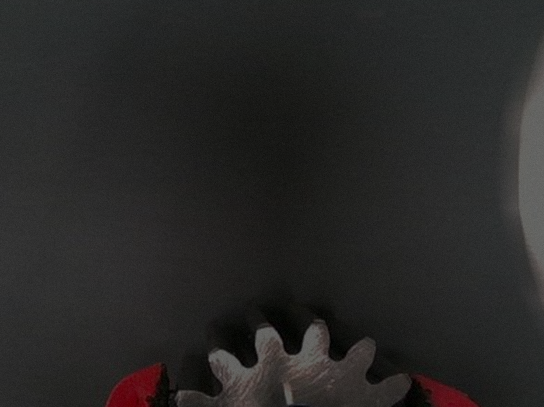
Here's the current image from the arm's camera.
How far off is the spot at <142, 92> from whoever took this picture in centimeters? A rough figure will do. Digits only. 11
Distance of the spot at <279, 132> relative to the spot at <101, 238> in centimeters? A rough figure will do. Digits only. 4
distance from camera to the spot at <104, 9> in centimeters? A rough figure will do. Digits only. 10
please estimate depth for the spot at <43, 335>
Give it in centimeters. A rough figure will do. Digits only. 10
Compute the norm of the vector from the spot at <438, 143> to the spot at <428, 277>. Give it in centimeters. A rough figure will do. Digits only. 3
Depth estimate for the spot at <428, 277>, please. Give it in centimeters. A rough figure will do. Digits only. 11
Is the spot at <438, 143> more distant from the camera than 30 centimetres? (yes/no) no
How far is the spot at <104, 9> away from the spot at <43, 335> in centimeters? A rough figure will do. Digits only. 6
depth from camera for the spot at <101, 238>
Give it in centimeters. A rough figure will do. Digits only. 11
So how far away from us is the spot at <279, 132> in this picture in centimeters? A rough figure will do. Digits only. 11
